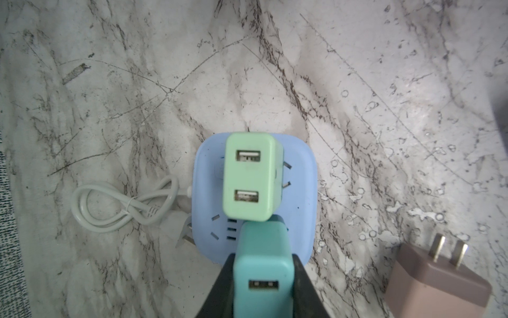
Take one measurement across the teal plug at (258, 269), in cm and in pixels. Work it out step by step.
Physical size ~ 2.5 cm
Opposite edges: (232, 269), (294, 269)
Apparent size = 294 - 232 = 62 px
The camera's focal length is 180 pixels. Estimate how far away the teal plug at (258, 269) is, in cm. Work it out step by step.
Depth = focal length * physical size / apparent size = 180 * 2.5 / 62 = 7.3 cm
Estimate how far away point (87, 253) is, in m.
0.210
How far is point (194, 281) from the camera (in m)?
0.179
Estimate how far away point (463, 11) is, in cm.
12.7
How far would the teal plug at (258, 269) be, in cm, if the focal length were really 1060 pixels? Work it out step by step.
Depth = focal length * physical size / apparent size = 1060 * 2.5 / 62 = 42.7 cm
